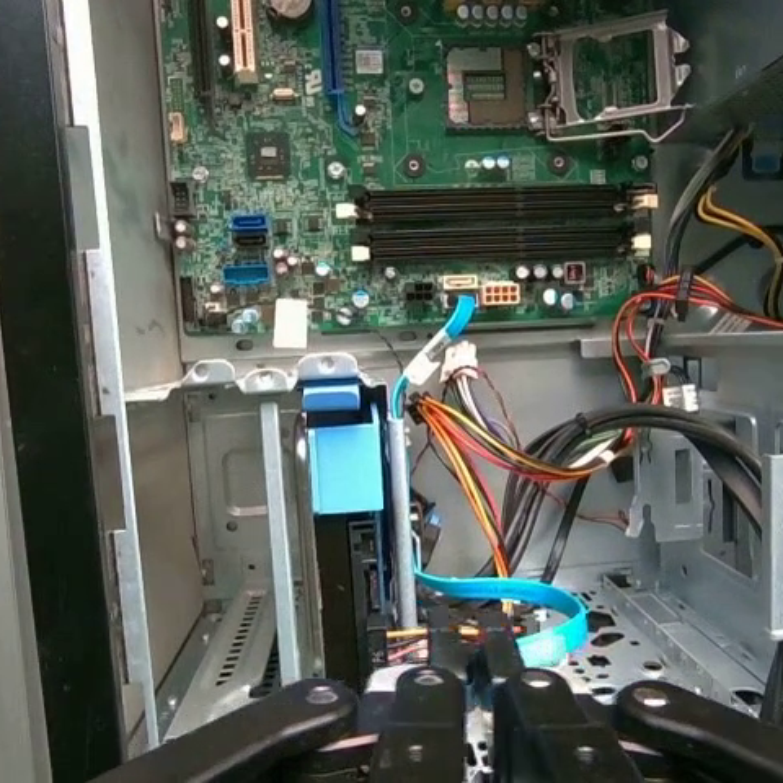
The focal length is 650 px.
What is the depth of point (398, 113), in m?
0.33
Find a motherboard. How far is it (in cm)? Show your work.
Location: (366, 175)
Endpoints: (171, 168), (649, 158)
Size in pixels = sqrt((649 - 171)^2 + (168 - 158)^2) = 478 px
Actual size ≈ 24.3 cm
Depth = focal length * actual size / size in pixels = 650 * 24.3 / 478 = 33.0 cm
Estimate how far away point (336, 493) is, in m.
0.19
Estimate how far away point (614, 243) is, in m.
0.33
